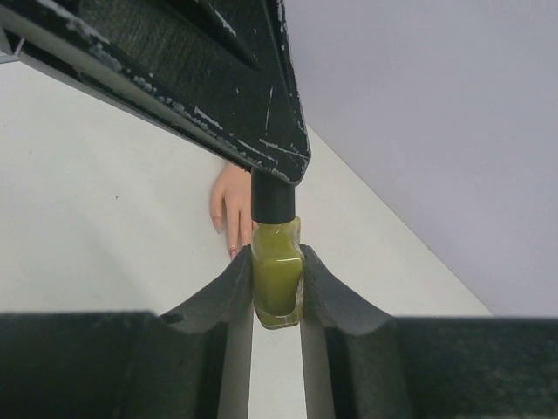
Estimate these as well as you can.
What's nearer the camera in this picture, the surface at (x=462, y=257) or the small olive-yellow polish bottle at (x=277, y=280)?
The small olive-yellow polish bottle at (x=277, y=280)
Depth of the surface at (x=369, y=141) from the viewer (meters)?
0.671 meters
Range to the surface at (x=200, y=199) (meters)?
0.539 meters
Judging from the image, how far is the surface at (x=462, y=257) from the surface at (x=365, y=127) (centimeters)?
31.6 centimeters
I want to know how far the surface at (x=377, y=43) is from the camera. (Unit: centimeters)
57.3 centimeters
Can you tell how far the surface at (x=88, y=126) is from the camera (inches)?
20.7 inches
